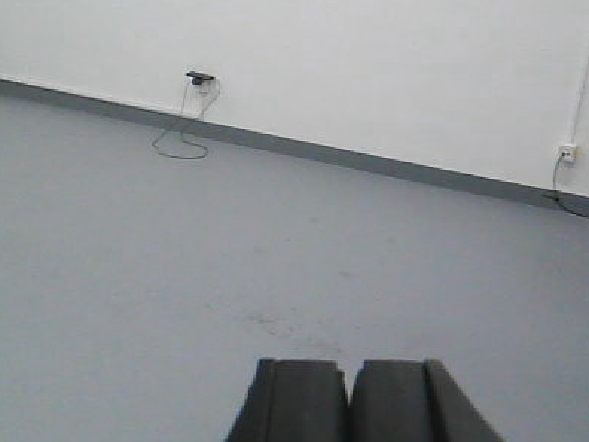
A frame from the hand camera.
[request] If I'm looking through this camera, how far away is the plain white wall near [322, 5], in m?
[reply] 3.91
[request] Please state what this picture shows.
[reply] The picture shows a mostly empty room with a grey floor and a white wall, with a few cables near the wall and dark gripper fingers at the bottom edge.
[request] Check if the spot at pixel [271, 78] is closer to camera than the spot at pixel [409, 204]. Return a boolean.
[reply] False
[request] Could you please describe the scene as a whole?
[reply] The scene is a largely bare indoor space with a smooth grey floor, marked by a few dark scuffs, and a white wall with a darker grey band along its base. A small dark device with trailing cables is near the wall on the left, and a cable runs from a white wall outlet on the right. Two dark gripper fingers are visible at the bottom of the view.
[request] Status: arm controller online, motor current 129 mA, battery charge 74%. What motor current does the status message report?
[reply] The motor current is 129 mA.
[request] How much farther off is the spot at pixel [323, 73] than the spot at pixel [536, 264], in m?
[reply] 1.09
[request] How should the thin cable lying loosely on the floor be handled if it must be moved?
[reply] It should be lifted gently and without pulling, so that whatever it is attached to is not tugged.
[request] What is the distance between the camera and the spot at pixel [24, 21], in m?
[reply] 4.75
